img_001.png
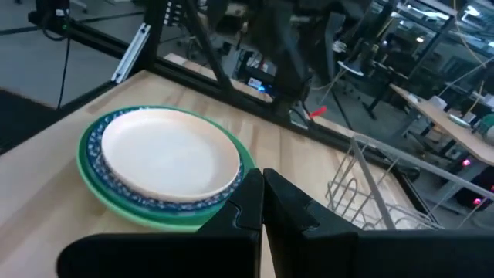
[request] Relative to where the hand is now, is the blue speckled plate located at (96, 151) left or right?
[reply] left
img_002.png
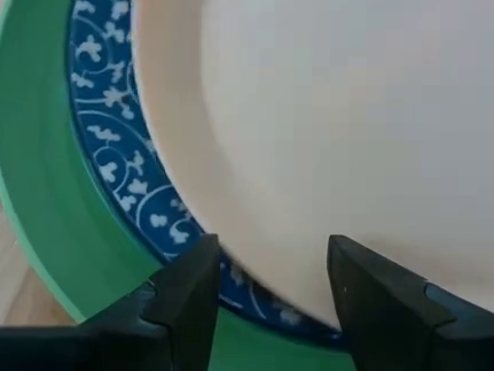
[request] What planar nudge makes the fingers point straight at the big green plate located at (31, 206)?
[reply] left: 3.0 inches, up: 0.3 inches
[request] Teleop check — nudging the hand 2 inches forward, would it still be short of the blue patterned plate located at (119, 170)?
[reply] no
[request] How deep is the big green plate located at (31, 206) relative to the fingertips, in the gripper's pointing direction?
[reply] 0.4 inches
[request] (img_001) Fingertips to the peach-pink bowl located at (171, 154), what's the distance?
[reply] 9.9 inches
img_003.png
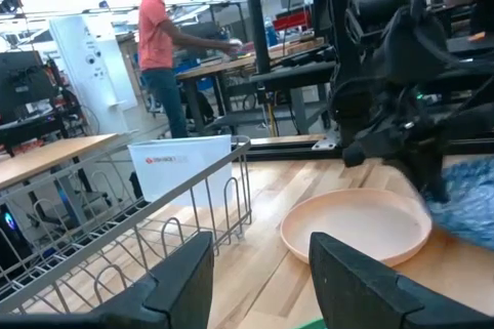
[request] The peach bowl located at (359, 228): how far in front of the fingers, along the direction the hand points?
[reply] 12.3 inches
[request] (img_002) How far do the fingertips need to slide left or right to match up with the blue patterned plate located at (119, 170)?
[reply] left: 2.0 inches
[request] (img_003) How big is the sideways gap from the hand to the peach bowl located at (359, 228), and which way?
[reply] right: 6.4 inches
